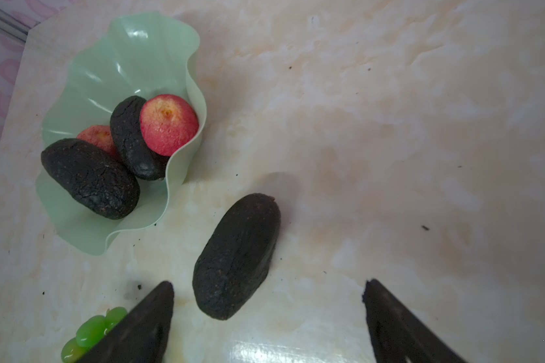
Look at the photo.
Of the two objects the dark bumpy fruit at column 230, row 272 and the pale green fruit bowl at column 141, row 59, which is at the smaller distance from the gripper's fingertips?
The dark bumpy fruit

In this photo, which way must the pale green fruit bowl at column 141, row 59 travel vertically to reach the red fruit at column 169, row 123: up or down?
Down

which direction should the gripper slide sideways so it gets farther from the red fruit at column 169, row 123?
Right

